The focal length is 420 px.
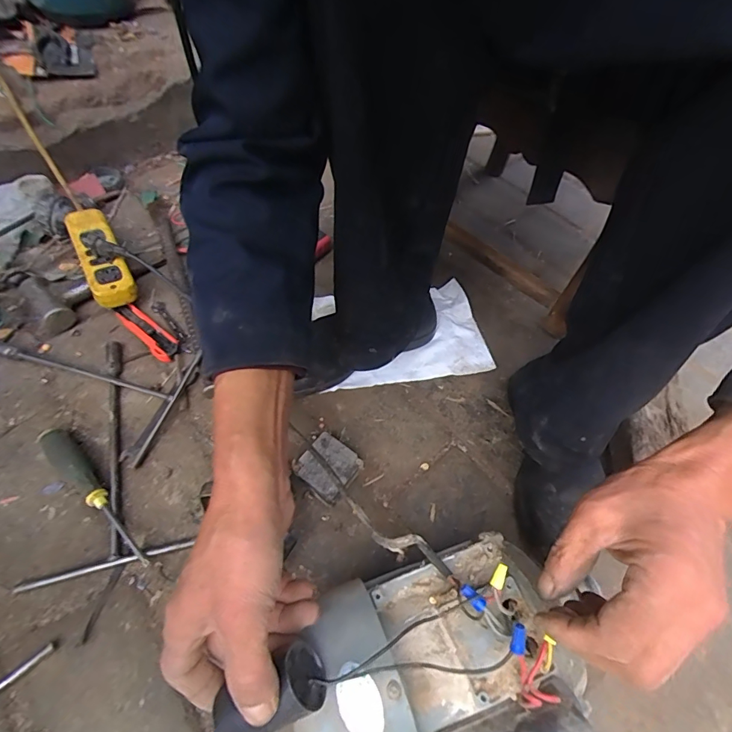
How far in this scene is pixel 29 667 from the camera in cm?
39.6

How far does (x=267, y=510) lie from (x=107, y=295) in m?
0.494

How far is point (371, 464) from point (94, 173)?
29.31 inches

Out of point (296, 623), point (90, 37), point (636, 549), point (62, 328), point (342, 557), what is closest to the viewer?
point (636, 549)

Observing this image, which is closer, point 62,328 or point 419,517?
point 419,517

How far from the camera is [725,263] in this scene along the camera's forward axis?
0.222 meters

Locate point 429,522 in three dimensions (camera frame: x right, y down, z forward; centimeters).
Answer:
(7.3, 18.0, 48.4)

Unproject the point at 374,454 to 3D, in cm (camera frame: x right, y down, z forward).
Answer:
(1.1, 11.1, 53.0)

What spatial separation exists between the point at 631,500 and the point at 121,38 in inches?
43.63

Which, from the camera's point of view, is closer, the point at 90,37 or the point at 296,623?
the point at 296,623

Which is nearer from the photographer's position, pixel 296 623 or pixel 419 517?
pixel 296 623

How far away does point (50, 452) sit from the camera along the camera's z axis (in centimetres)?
48.5

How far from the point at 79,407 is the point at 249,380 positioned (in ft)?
1.359

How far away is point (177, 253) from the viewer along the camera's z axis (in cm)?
70.3

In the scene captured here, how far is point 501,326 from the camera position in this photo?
0.666 meters

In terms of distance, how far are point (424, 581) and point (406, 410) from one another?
0.258 meters

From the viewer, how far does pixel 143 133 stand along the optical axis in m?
0.834

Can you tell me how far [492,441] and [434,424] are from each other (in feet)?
0.257

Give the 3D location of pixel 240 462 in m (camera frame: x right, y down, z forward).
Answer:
(-0.076, 0.059, 0.256)

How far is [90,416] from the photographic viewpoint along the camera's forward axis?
0.551 m

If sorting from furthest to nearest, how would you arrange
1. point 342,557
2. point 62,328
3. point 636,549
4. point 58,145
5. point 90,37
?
point 90,37
point 58,145
point 62,328
point 342,557
point 636,549

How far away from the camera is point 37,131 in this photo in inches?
27.29

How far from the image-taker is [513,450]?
1.777ft
